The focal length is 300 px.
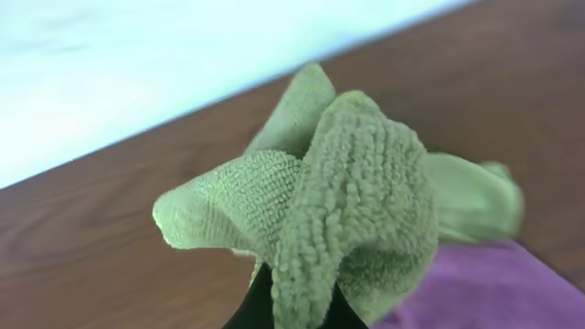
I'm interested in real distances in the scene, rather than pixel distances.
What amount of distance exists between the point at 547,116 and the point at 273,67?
12.26 inches

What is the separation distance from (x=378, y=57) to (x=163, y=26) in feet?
0.853

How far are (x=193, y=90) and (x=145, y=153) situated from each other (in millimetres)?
105

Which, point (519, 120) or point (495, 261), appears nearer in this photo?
point (495, 261)

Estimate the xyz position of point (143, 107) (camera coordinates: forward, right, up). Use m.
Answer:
(0.390, -0.194, 0.074)

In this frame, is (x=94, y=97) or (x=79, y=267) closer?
(x=79, y=267)

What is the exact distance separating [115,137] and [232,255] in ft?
0.826

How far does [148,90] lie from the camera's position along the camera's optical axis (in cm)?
37.4

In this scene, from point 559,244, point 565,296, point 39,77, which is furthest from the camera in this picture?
point 39,77

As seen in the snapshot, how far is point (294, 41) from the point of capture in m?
0.376

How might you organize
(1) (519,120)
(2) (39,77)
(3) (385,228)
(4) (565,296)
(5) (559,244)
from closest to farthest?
1. (3) (385,228)
2. (4) (565,296)
3. (5) (559,244)
4. (1) (519,120)
5. (2) (39,77)

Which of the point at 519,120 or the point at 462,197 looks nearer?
the point at 462,197

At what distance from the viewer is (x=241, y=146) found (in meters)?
0.363

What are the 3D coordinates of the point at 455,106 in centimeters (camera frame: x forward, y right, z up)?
(32.6, 18.3, 6.3)

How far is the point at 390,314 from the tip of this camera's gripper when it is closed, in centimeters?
18.1

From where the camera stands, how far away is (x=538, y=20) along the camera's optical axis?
1.158 feet

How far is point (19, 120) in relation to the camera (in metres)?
0.359

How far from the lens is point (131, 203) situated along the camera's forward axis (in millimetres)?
361

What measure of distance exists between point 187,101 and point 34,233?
10.04 inches

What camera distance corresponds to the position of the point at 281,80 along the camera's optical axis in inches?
15.75

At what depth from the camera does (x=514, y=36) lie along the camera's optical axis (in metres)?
0.351

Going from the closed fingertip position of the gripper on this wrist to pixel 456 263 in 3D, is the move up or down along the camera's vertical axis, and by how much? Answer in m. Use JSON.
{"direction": "down", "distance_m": 0.046}

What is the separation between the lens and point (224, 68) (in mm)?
380

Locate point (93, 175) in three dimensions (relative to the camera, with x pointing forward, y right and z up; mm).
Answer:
(395, -263, -16)

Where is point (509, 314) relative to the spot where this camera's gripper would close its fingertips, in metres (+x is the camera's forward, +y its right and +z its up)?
(0.120, 0.161, -0.076)

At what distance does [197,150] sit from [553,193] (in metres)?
0.374

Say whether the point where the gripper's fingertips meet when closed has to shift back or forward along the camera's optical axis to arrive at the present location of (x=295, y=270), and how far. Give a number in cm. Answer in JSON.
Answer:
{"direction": "back", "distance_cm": 2.6}
